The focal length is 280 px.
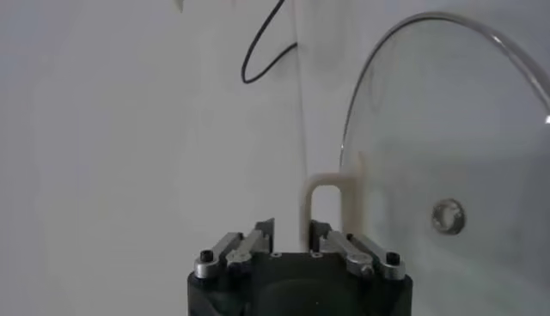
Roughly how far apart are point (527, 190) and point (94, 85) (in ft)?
2.261

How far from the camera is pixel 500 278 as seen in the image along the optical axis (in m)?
0.132

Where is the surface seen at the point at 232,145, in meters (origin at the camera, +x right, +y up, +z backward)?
(-0.094, 0.029, -0.603)

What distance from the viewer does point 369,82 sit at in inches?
10.05

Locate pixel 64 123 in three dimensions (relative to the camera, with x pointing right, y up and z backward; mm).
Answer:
(-436, 74, -574)

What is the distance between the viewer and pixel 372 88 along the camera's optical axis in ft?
0.819

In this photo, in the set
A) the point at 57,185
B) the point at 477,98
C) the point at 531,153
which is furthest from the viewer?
the point at 57,185

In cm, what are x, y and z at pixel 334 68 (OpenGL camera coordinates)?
(7.5, 11.7, -36.3)

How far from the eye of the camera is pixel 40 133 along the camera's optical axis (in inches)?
22.44

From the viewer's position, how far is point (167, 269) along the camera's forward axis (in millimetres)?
581

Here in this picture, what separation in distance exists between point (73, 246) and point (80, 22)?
0.459 meters

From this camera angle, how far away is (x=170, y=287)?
22.84 inches

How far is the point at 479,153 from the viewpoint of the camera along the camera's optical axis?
13.8 cm

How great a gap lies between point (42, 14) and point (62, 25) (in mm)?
42

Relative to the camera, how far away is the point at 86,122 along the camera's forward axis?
578mm

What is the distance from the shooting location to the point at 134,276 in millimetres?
574

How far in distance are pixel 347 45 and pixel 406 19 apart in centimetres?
13.2

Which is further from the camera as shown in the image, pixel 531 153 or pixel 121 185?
pixel 121 185

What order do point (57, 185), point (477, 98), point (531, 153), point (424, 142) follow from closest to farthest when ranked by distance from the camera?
1. point (531, 153)
2. point (477, 98)
3. point (424, 142)
4. point (57, 185)

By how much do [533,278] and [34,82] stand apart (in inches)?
30.76

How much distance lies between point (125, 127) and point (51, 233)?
25.7 cm

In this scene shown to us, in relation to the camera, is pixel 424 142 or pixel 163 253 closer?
pixel 424 142
